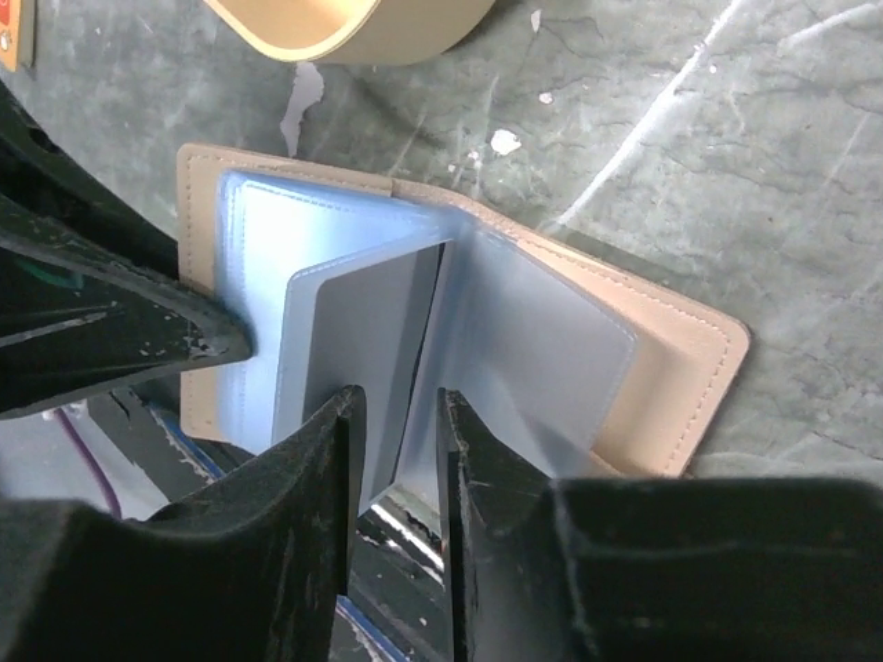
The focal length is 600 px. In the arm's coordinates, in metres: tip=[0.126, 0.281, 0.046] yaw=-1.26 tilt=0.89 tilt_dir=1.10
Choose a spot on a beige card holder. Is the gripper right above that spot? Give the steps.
Beige card holder: at (694, 341)
Going straight down, the gripper lands at: (484, 366)
Gap right in the image: about 0.056 m
Gap up in the image: about 0.019 m
Image right, in the arm's axes = (cos(yaw), sin(yaw)) = (cos(-1.26), sin(-1.26)) = (0.306, -0.952)
Image up, in the arm's axes = (-sin(yaw), cos(yaw)) = (0.952, 0.306)
Move = gap right * image right + gap up * image up = 0.056 * (0.306, -0.952) + 0.019 * (0.952, 0.306) = (0.035, -0.047) m
Target = tip + move = (0.126, 0.281) + (0.035, -0.047) = (0.161, 0.234) m
Distance to move = sqrt(0.035^2 + (-0.047)^2) = 0.059 m
Lined up (within 0.02 m)? 0.059 >= 0.02, so no
